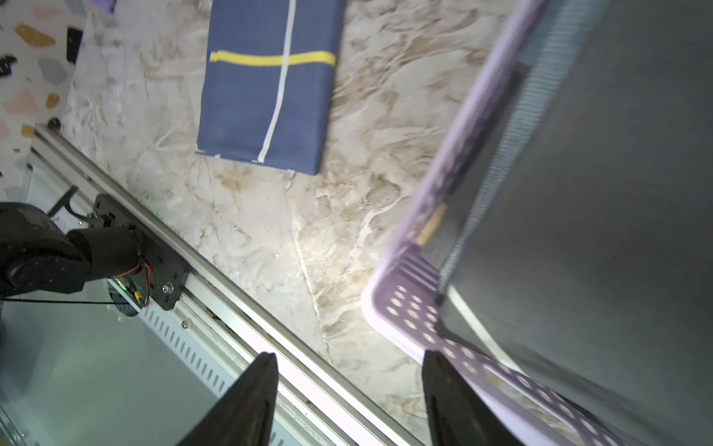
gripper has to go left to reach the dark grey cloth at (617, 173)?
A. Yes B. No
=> B
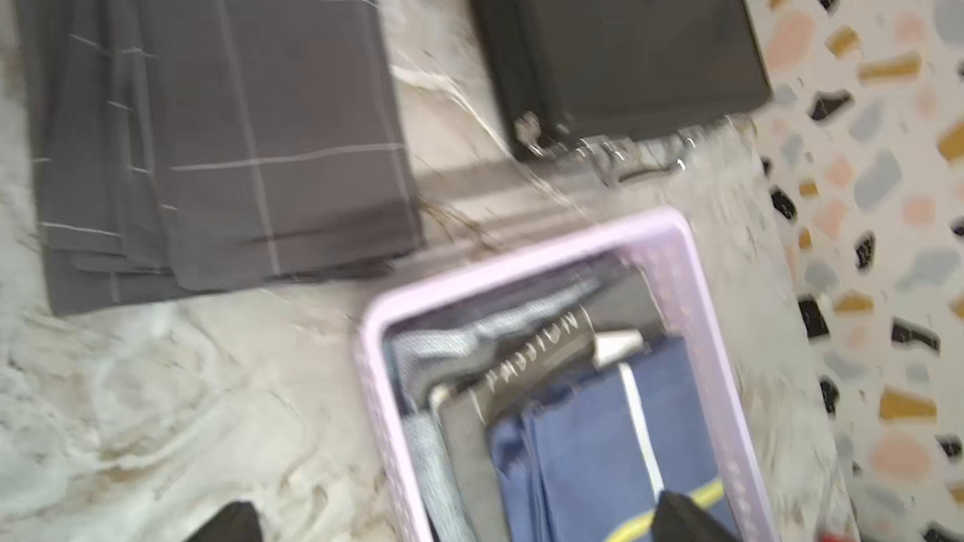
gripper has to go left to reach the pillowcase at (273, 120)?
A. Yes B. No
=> A
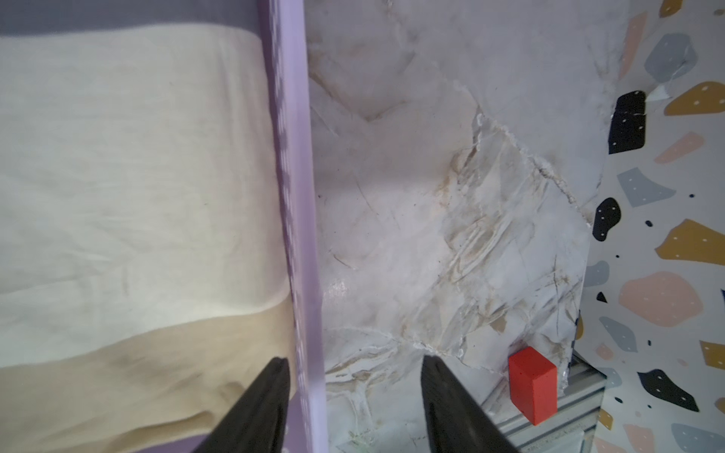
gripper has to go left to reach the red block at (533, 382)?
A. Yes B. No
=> B
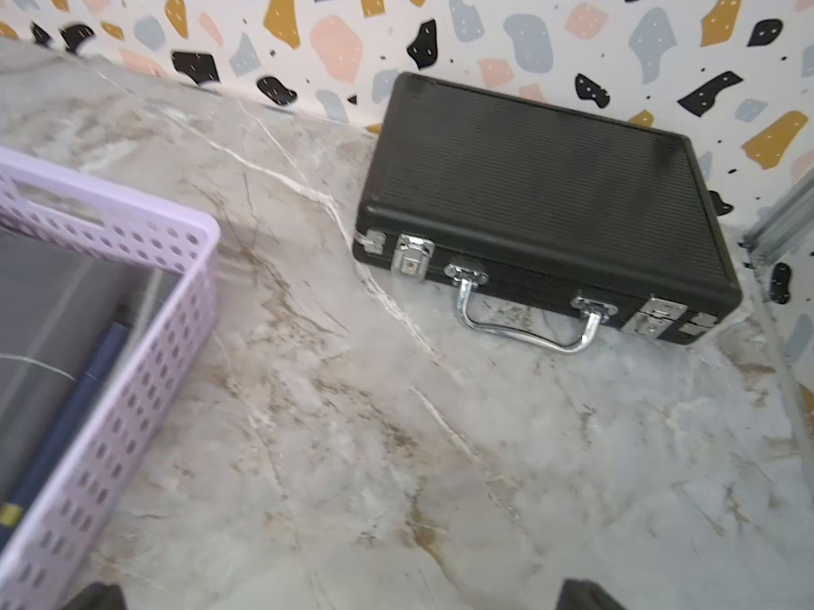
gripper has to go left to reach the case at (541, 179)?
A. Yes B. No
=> B
